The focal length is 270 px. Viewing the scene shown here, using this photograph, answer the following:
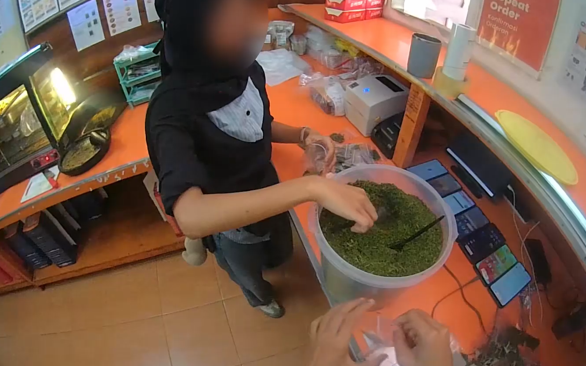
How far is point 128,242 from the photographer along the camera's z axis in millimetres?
1465

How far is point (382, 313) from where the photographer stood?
0.525 metres

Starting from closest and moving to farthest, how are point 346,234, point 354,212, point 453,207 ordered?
point 354,212, point 346,234, point 453,207

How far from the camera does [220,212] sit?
1.398ft

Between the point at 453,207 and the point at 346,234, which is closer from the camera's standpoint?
the point at 346,234

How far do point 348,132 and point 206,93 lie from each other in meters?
0.645

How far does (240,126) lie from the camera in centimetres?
58.4

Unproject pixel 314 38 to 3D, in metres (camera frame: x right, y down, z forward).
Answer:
(0.120, -0.884, 1.478)

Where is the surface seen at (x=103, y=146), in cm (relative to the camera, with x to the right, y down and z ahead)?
(-95.3, -19.4, 110.5)

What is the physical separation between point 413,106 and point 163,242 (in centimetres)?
144.8

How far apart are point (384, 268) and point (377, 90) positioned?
27.85 inches

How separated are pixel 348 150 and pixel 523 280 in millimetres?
690

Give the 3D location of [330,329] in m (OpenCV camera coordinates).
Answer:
(0.054, 0.213, 0.352)

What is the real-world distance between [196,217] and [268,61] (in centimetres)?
120.9

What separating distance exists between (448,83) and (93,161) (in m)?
1.498

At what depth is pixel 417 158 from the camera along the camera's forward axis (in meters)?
0.856

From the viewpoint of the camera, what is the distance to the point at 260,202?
416mm

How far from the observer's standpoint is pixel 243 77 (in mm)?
601

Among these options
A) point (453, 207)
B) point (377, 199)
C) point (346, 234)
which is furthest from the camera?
point (453, 207)

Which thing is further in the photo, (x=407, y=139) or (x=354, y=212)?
(x=407, y=139)

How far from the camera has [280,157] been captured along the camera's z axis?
0.888m

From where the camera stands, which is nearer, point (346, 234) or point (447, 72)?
point (346, 234)

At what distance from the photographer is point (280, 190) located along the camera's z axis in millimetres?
417
